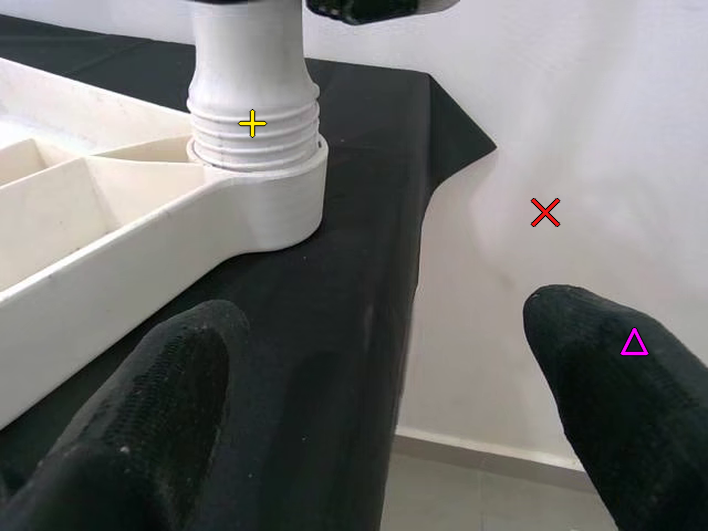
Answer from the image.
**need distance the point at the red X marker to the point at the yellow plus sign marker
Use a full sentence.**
The Euclidean distance from the point at the red X marker to the point at the yellow plus sign marker measures 42.3 centimetres.

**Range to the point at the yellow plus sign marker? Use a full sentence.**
From the viewpoint of this photo, the point at the yellow plus sign marker is 21.5 centimetres away.

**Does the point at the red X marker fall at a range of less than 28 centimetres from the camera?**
Nope.

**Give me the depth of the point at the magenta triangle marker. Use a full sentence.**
The depth of the point at the magenta triangle marker is 7.2 centimetres.

